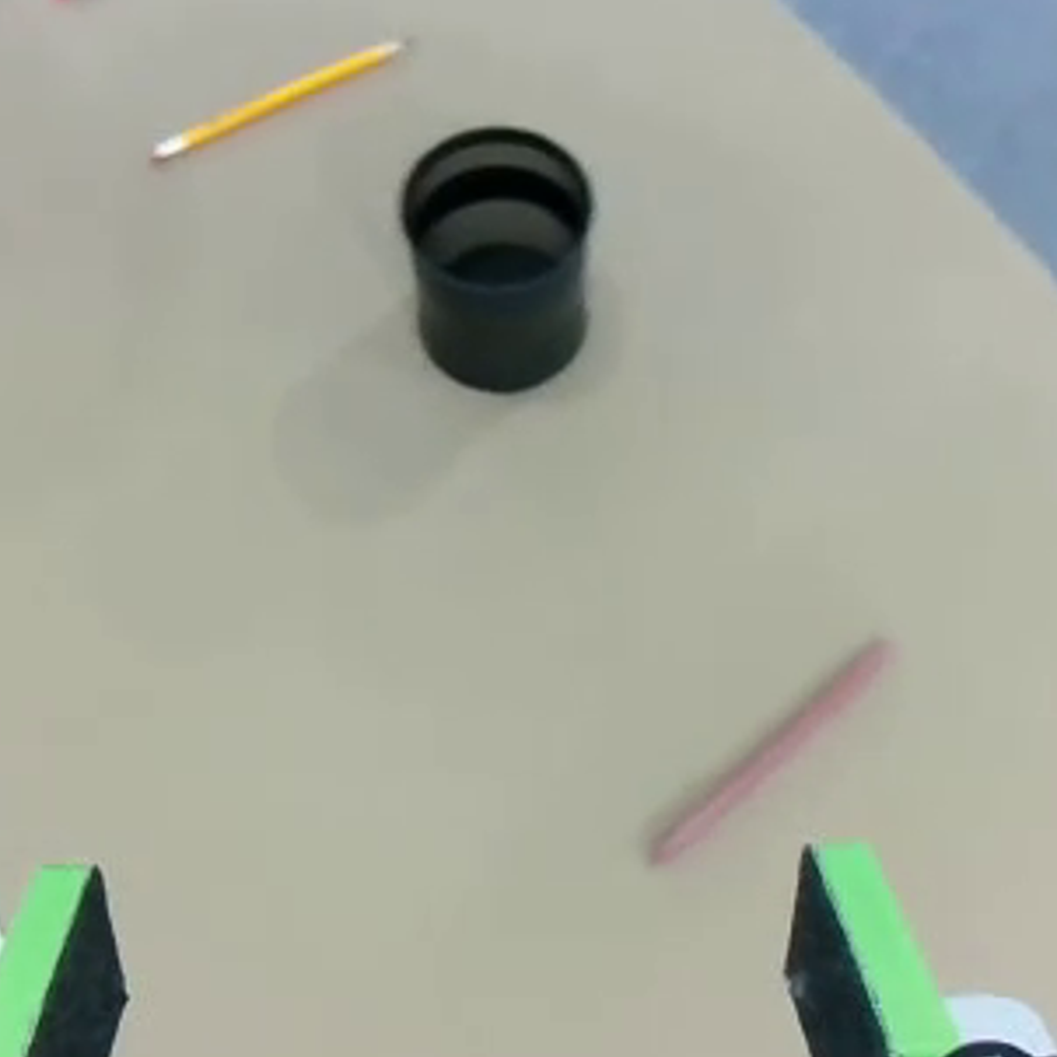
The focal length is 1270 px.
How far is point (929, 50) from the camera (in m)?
1.769
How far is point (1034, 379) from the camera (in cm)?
58.2
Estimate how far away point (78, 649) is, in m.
0.571
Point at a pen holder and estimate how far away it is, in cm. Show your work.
Location: (491, 197)
Edges: (497, 131), (497, 390)
Size in the image = 390 − 131 = 259 px
True size ≈ 11.9 cm
Depth = focal length × true size ÷ size in the image = 1270 × 11.9 ÷ 259 = 58.4 cm
